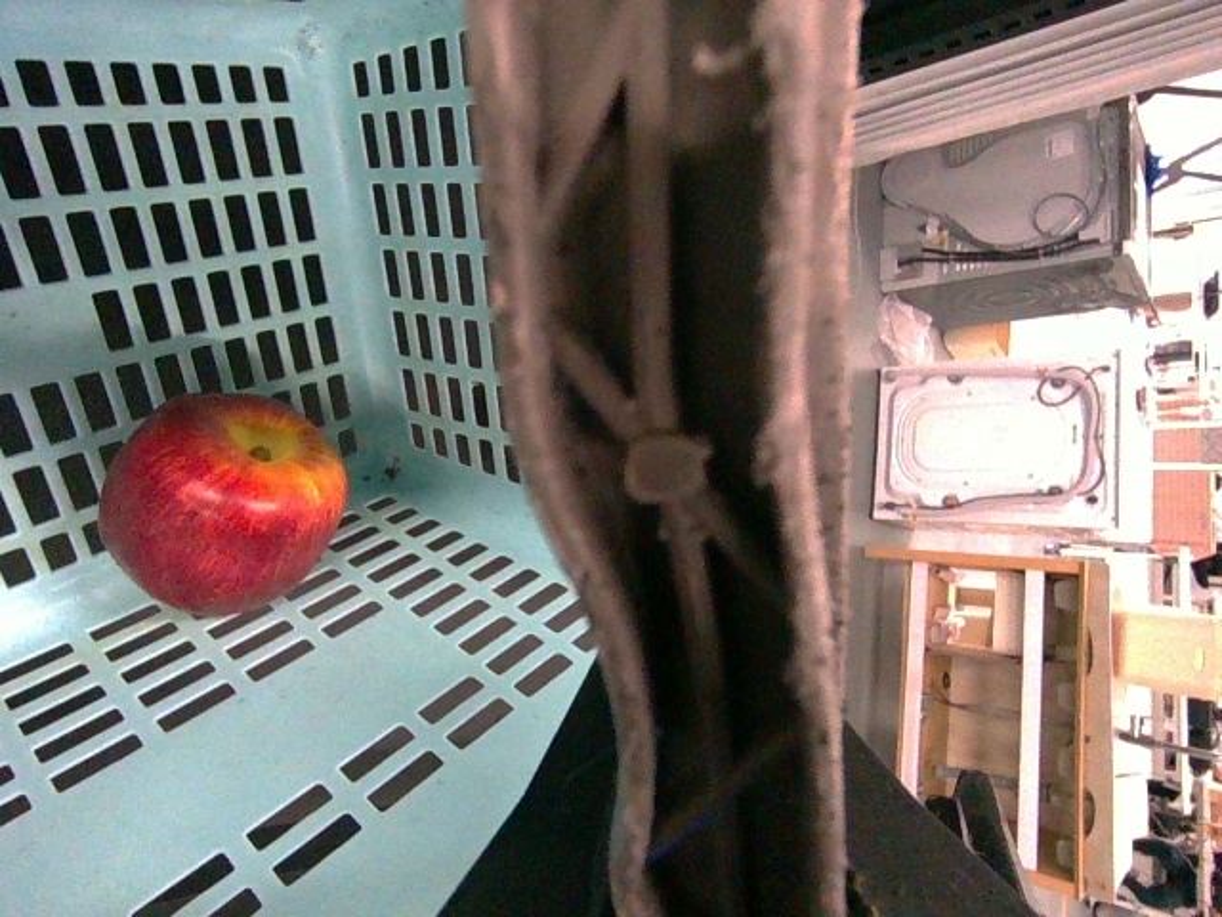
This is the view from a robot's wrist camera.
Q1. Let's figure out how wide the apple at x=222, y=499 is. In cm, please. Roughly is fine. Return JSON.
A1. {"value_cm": 7}

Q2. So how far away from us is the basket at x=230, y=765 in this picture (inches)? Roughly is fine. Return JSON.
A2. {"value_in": 9}

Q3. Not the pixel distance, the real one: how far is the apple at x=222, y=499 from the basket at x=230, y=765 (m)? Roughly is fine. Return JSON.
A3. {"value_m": 0.08}

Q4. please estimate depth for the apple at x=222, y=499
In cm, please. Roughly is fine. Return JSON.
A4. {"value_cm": 24}

